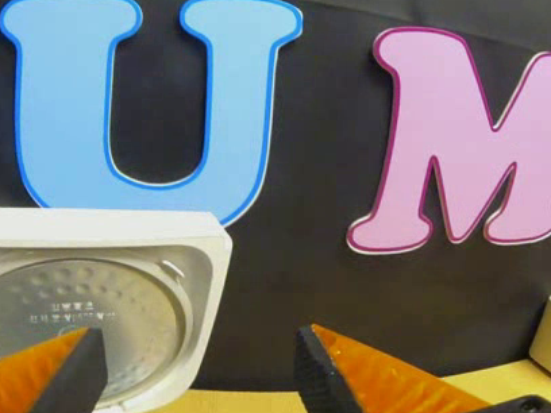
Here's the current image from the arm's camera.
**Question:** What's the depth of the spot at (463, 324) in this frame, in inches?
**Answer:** 24.6 in

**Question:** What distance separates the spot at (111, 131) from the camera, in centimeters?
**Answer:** 43.5 cm

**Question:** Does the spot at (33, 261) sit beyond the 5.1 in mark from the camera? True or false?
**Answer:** true

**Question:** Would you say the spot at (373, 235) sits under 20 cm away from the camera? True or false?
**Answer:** false

